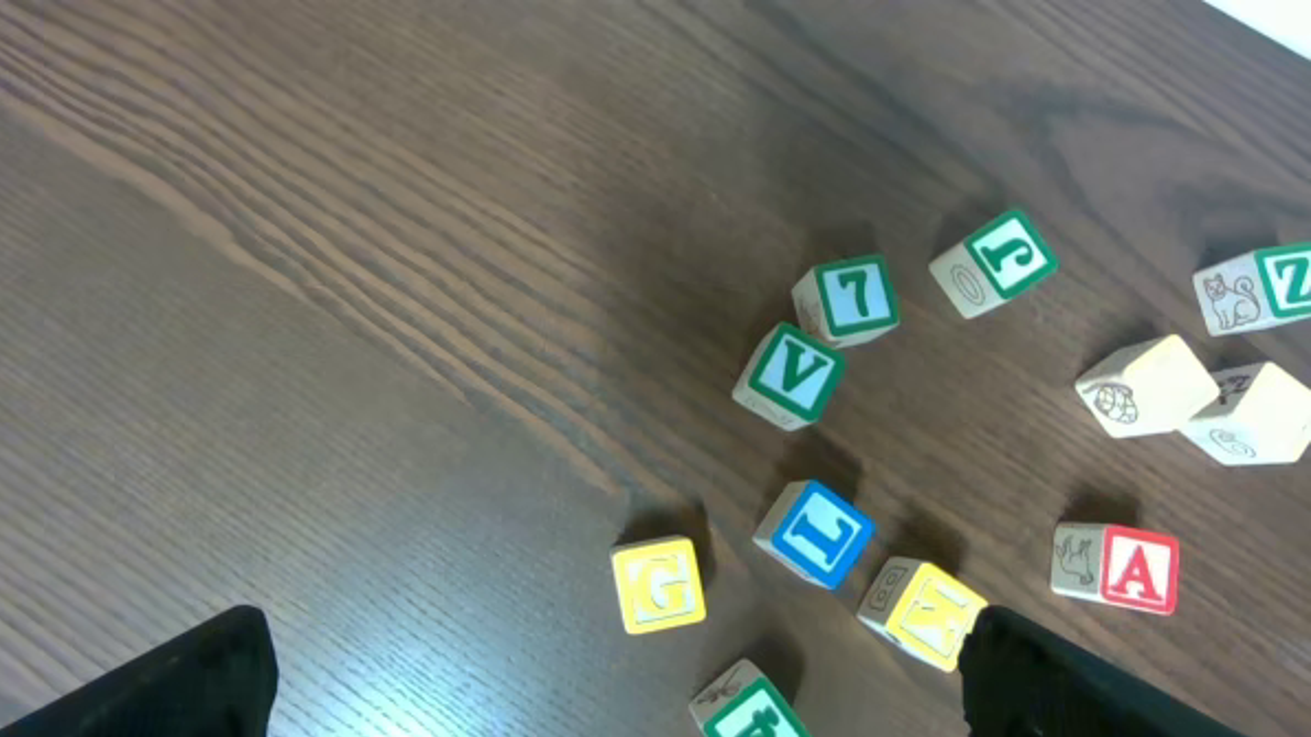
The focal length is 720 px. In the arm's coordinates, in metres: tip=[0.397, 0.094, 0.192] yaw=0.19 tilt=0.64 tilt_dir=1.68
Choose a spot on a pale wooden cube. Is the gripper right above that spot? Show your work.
Pale wooden cube: pixel (1250, 430)
Where the gripper would land: (579, 565)
Error right in the picture ≈ 0.263 m
Error up in the picture ≈ 0.056 m
Picture right, in the arm's axes = (cos(yaw), sin(yaw)) = (cos(0.19), sin(0.19)) = (0.982, 0.189)
Picture up, in the arm's axes = (-sin(yaw), cos(yaw)) = (-0.189, 0.982)
Move = error right · picture right + error up · picture up = 0.263 · (0.982, 0.189) + 0.056 · (-0.189, 0.982) = (0.248, 0.105) m
New position = tip + move = (0.397, 0.094) + (0.248, 0.105) = (0.645, 0.199) m
Length of the move = √(0.248² + 0.105²) = 0.269 m
Lined up (within 0.02 m)? 0.269 ≥ 0.02, so no
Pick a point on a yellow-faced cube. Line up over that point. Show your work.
Yellow-faced cube: pixel (654, 564)
Where the gripper would land: (579, 565)
Error right in the picture ≈ 0.027 m
Error up in the picture ≈ 0.002 m
Picture right, in the arm's axes = (cos(yaw), sin(yaw)) = (cos(0.19), sin(0.19)) = (0.982, 0.189)
Picture up, in the arm's axes = (-sin(yaw), cos(yaw)) = (-0.189, 0.982)
Move = error right · picture right + error up · picture up = 0.027 · (0.982, 0.189) + 0.002 · (-0.189, 0.982) = (0.026, 0.007) m
New position = tip + move = (0.397, 0.094) + (0.026, 0.007) = (0.423, 0.101) m
Length of the move = √(0.026² + 0.007²) = 0.027 m
Lined up already (within 0.02 m)? 0.027 ≥ 0.02, so no
